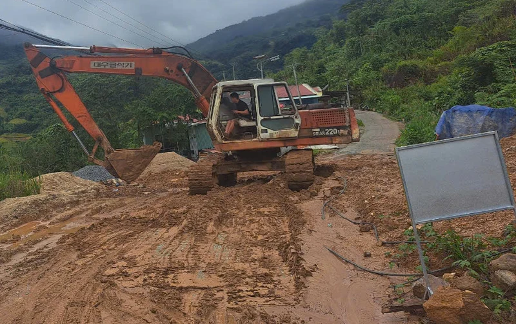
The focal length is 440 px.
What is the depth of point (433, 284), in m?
3.61
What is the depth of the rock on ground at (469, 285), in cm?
336.3
